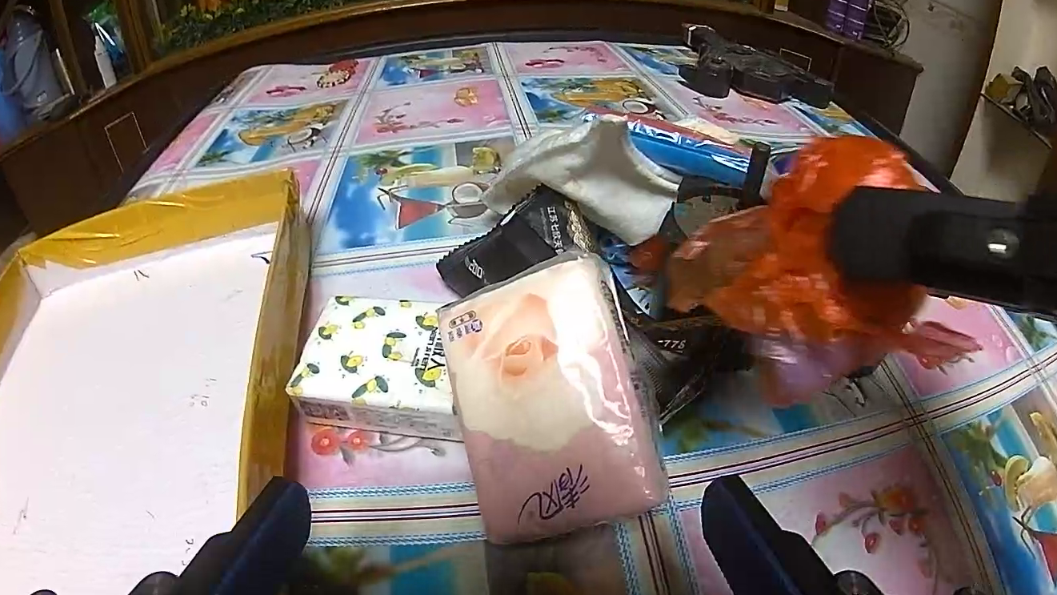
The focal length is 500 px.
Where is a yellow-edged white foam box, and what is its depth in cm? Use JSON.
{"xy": [109, 420], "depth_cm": 17.9}
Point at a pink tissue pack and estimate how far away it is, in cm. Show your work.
Position in the image: (558, 435)
Edges: (518, 276), (581, 526)
Size in the image = sqrt((581 - 518)^2 + (526 - 276)^2) = 258 px
Actual size: about 7.5 cm
Distance from the camera = focal length * actual size / size in the image = 500 * 7.5 / 258 = 14.5 cm
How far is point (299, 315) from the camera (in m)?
0.216
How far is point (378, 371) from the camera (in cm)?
17.3
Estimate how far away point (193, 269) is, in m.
0.249
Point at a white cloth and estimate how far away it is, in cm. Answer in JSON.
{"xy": [593, 163], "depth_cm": 19.1}
